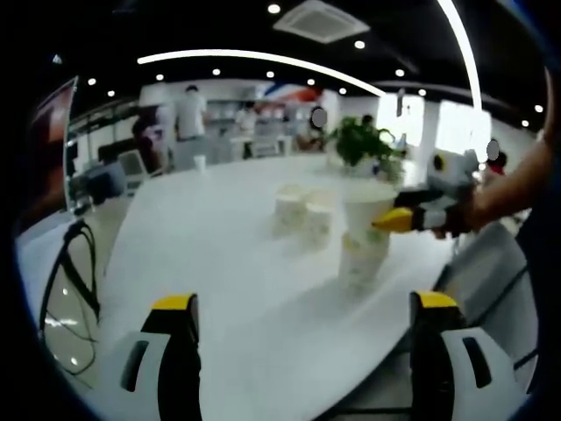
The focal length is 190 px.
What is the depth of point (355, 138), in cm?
79.8
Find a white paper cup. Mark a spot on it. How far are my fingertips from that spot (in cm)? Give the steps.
Where the fingertips would meet: pixel (294, 287), depth ≈ 12.4 cm
White paper cup: pixel (366, 197), depth ≈ 21.3 cm
Ahead = object depth − fingertip depth = 21.3 − 12.4 = 8.9 cm
Right of the fingertips ≈ 8.4 cm
Down from the fingertips ≈ -7.2 cm
Straight-line distance = √(ahead² + right² + down²) = √(8.9² + 8.4² + (-7.2)²) = 14.2 cm
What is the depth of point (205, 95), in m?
3.794
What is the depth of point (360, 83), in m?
4.242
